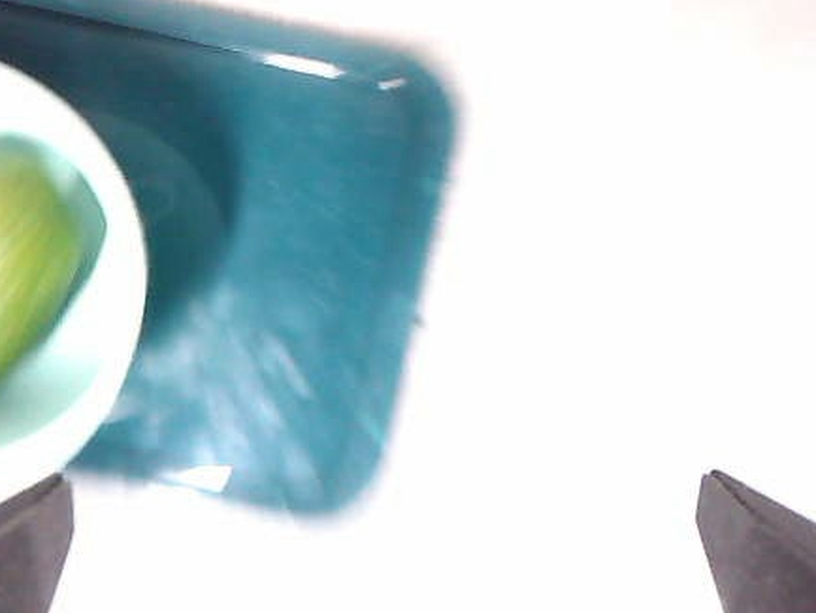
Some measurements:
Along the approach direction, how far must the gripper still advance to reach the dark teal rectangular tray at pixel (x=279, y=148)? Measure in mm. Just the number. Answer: 166
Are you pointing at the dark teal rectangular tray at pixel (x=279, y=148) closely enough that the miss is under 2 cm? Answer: no
